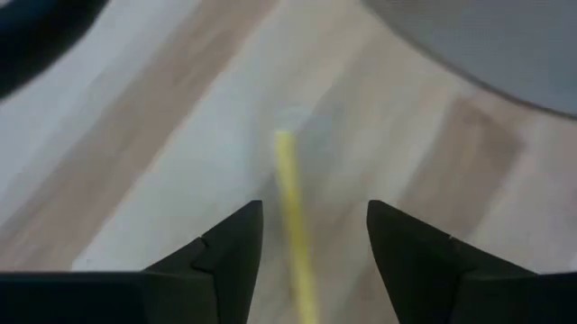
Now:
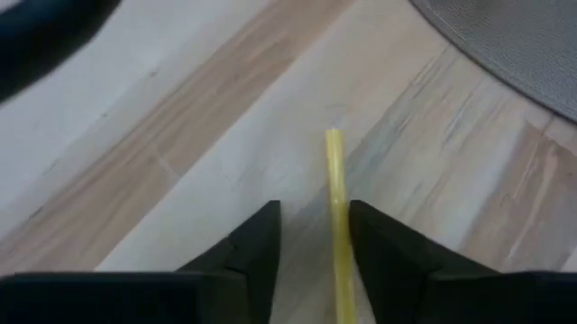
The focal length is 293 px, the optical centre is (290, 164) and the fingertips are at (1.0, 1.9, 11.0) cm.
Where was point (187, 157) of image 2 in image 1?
[145, 154]
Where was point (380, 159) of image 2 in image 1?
[322, 143]
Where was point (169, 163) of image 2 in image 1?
[130, 161]
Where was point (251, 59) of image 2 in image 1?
[192, 56]
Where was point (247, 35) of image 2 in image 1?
[186, 32]
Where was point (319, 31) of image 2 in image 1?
[255, 25]
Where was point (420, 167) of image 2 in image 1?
[359, 146]
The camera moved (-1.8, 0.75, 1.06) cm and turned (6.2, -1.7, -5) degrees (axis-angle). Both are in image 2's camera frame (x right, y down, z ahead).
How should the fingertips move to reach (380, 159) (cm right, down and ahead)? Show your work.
Match in image 1: (322, 143)
Lens distortion: small
Corrected for the turn = (322, 143) rotated by (-6.2, 1.7, 5) degrees = (331, 178)
Disparity in x = 331 - 380 = -49 px
Pixels from centre = 331 - 290 = 41 px
Depth = (focal length × move right - pixels from centre × move ahead) / disparity = (293 × (-1.8) - 41 × 1.06) / (-49) = (-527.4 - 43.46) / (-49) = -570.86 / (-49) = 11.7 cm
Right of the camera = (x - centre x) × depth / focal length = (380 - 290) × 11.7 / 293 = 3.6 cm
Down from the camera = (y - centre y) × depth / focal length = (159 - 164) × 11.7 / 293 = -0.2 cm
Offset = (right, down, depth) - fingertips = (3.6, -0.2, 11.7) - (1.0, 1.9, 11.0) = (2.6, -2.1, 0.7) cm
Between the fingers? maybe
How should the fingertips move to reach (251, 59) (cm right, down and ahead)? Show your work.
Match in image 1: (192, 56)
Lens distortion: small
Corrected for the turn = (192, 56) rotated by (-6.2, 1.7, 5) degrees = (213, 84)
Disparity in x = 213 - 251 = -38 px
Pixels from centre = 213 - 290 = -77 px
Depth = (focal length × move right - pixels from centre × move ahead) / disparity = (293 × (-1.8) - (-77) × 1.06) / (-38) = (-527.4 - (-81.62)) / (-38) = -445.78 / (-38) = 11.7 cm
Right of the camera = (x - centre x) × depth / focal length = (251 - 290) × 11.7 / 293 = -1.6 cm
Down from the camera = (y - centre y) × depth / focal length = (59 - 164) × 11.7 / 293 = -4.2 cm
Offset = (right, down, depth) - fingertips = (-1.6, -4.2, 11.7) - (1.0, 1.9, 11.0) = (-2.6, -6.1, 0.7) cm
Between the fingers? no
